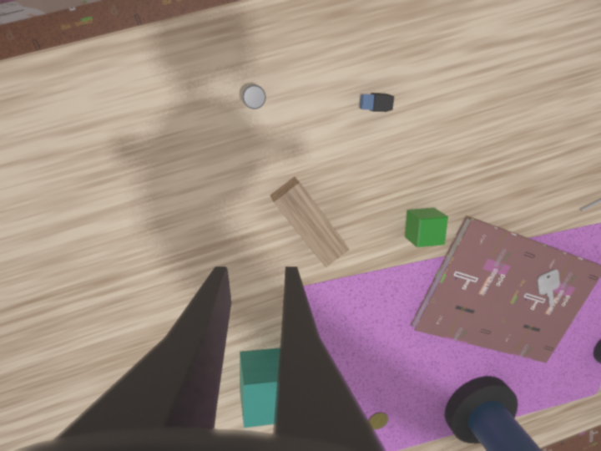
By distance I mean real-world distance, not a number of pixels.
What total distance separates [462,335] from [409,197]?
0.585 ft

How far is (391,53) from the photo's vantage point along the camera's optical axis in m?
0.365

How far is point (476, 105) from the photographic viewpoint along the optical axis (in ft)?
1.306

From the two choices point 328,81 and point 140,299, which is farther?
point 140,299

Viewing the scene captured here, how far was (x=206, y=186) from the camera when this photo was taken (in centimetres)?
37.2

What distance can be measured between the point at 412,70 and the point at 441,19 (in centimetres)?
4.7

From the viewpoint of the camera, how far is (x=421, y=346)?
1.590 feet

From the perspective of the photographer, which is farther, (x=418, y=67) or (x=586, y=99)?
(x=586, y=99)

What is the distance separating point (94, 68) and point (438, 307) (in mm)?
392

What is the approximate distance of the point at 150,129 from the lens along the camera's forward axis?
13.63 inches

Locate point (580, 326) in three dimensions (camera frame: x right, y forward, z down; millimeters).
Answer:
(347, 527, 125)

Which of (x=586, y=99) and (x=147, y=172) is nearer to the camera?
(x=147, y=172)

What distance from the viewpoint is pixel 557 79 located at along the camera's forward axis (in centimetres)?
40.6

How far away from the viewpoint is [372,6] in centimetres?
34.9

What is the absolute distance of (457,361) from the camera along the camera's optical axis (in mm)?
505

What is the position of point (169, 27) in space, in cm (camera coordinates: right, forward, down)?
(-9.9, 32.4, -15.0)

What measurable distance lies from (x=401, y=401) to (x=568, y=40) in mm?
418
